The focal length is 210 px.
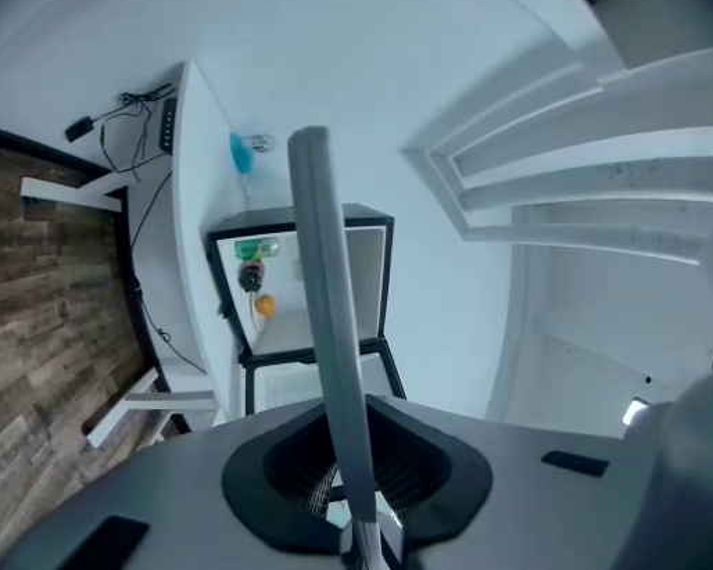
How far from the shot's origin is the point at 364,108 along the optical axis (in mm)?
680

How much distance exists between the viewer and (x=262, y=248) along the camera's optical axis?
0.527m

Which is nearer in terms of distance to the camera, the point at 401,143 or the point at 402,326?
the point at 401,143

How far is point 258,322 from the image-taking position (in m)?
0.651

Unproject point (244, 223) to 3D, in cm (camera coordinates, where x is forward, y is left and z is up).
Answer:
(47.3, 27.6, 15.3)

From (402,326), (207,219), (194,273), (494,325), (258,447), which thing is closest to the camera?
(258,447)

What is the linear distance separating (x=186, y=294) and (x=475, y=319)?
1.618 metres

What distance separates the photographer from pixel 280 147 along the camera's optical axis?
79.9 centimetres

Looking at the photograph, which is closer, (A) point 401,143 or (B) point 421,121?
(B) point 421,121

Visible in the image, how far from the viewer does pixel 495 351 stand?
61.21 inches

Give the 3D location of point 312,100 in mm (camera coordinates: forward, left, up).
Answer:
(601, 151, 658)

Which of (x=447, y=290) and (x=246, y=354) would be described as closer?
(x=246, y=354)

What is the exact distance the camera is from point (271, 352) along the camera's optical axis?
0.610m

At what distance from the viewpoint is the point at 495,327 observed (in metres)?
1.487

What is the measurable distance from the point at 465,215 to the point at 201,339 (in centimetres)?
142.2

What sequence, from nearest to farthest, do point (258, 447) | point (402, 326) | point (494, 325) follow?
point (258, 447)
point (402, 326)
point (494, 325)

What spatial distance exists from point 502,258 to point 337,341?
1.707m

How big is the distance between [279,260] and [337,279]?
0.696 meters

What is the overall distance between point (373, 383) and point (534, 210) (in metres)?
1.737

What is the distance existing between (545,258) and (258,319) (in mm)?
1900

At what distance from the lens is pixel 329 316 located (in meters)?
0.061

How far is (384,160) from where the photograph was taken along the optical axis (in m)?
1.032

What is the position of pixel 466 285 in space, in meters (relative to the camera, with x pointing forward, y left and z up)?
(1.317, -0.741, 0.004)
